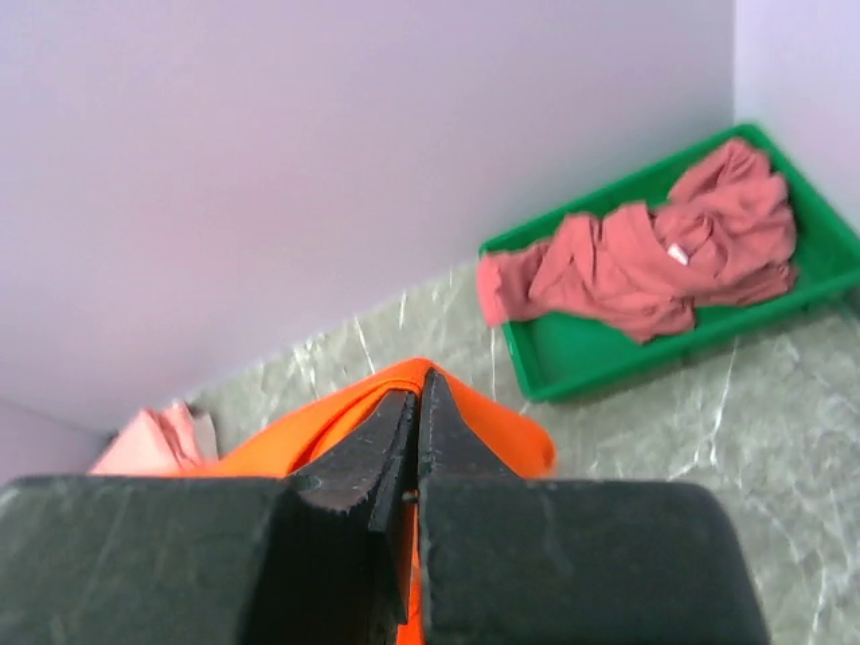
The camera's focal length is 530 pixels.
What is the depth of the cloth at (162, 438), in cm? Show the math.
Actual size ~ 16.3 cm
Edge pixels: (108, 448), (212, 430)
Apparent size = sqrt((212 - 108)**2 + (448 - 430)**2) = 106 px
Depth = focal length * actual size / apparent size = 530 * 16.3 / 106 = 81.5 cm
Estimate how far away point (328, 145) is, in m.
0.607
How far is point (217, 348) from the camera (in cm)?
86.2
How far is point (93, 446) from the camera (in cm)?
99.2
